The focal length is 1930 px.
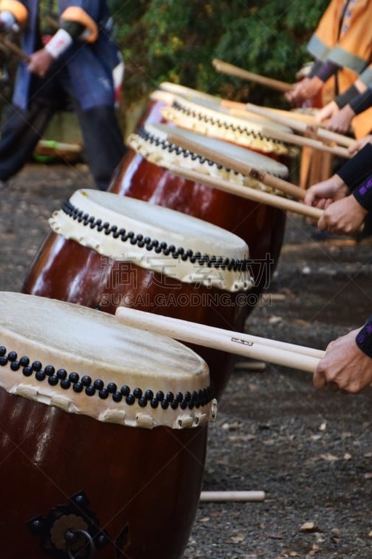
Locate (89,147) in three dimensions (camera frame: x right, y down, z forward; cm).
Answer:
(-46, -63, 920)

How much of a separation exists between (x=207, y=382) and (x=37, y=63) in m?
6.06

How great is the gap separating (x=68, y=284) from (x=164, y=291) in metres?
0.27

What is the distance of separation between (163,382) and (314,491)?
6.71ft

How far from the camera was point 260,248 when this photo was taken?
232 inches

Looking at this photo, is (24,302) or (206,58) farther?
(206,58)

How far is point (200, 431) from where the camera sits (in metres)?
3.30

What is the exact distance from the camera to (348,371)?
336 cm

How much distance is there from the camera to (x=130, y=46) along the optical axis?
1653 centimetres

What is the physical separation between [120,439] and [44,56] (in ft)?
20.7

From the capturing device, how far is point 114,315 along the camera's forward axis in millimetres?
3781

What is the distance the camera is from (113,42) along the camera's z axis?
9.67 meters

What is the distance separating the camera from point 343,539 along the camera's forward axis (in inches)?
176

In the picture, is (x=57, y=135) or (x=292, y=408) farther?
(x=57, y=135)

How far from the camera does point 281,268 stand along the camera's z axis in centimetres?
1027

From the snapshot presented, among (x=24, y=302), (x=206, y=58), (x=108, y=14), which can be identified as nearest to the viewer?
(x=24, y=302)

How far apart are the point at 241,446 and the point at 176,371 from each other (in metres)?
2.56

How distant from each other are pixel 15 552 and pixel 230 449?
2699 millimetres

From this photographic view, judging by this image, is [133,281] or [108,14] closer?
[133,281]

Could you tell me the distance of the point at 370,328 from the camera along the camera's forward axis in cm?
332

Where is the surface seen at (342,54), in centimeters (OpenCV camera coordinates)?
(70, -101, 863)

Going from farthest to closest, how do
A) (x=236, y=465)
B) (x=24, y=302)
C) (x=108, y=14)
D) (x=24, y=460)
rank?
(x=108, y=14) → (x=236, y=465) → (x=24, y=302) → (x=24, y=460)

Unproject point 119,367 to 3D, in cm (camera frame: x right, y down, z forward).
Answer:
(-10, 14, 300)
